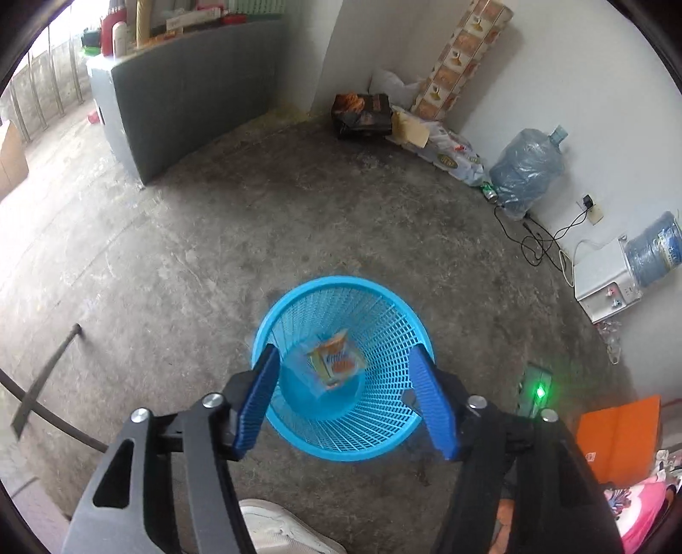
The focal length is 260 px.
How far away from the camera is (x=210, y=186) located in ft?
2.045

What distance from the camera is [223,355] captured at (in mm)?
477

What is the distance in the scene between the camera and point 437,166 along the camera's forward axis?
93.4 centimetres

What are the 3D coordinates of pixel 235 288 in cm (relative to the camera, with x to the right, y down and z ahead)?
(-22.8, 0.3, 53.9)

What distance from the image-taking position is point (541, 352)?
2.364 feet

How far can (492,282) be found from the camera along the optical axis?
766 mm

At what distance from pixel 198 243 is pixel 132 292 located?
202 millimetres

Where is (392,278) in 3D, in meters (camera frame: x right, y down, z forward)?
(0.130, -0.022, 0.658)

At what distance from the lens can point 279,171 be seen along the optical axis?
0.706 m

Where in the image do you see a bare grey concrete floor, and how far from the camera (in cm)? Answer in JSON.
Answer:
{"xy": [298, 221], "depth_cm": 65.1}

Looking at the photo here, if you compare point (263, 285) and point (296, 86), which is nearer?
point (263, 285)

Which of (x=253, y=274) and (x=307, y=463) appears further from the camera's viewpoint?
(x=253, y=274)

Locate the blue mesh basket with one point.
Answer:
(396,442)

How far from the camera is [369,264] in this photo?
2.154 ft

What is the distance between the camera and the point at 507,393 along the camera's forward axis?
2.029 ft

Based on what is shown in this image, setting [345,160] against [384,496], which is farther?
[345,160]

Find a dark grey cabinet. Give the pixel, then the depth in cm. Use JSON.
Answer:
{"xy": [188, 97], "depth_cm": 48.3}

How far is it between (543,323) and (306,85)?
1.263 m

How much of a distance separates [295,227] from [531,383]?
2.889 ft

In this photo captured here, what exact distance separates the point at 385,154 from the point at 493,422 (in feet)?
3.203
